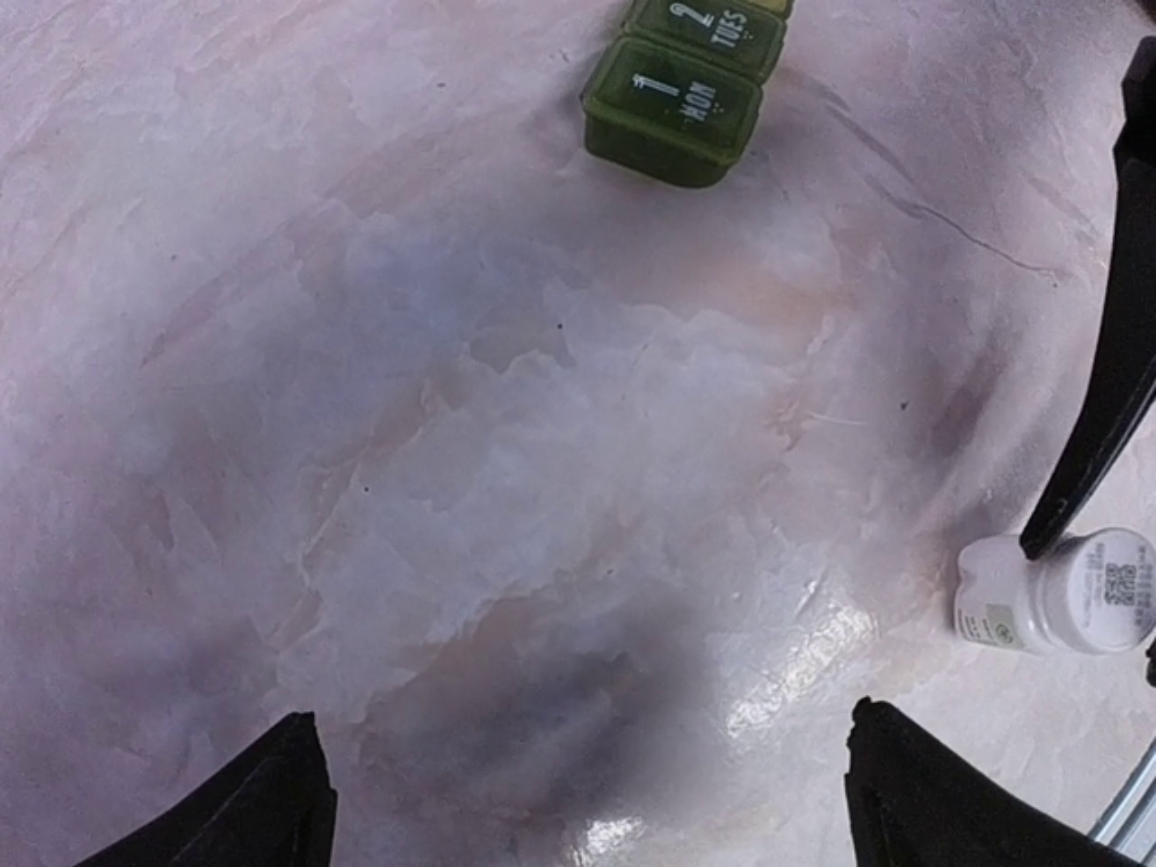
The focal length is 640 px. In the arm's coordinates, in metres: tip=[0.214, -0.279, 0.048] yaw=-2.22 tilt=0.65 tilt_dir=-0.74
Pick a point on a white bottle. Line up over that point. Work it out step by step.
White bottle: at (1081, 600)
Spot straight below the gripper: (573, 696)
Error right in the picture ≈ 0.095 m
Error up in the picture ≈ 0.016 m
Picture right, in the arm's axes = (cos(yaw), sin(yaw)) = (cos(-2.22), sin(-2.22)) = (-0.605, -0.797)
Picture up, in the arm's axes = (-sin(yaw), cos(yaw)) = (0.797, -0.605)
Move = error right * picture right + error up * picture up = 0.095 * (-0.605, -0.797) + 0.016 * (0.797, -0.605) = (-0.045, -0.085) m
New position = tip + move = (0.214, -0.279) + (-0.045, -0.085) = (0.169, -0.364) m
Length of the move = sqrt((-0.045)^2 + (-0.085)^2) = 0.096 m
Lined up to begin with (within 0.02 m)? 0.096 >= 0.02, so no
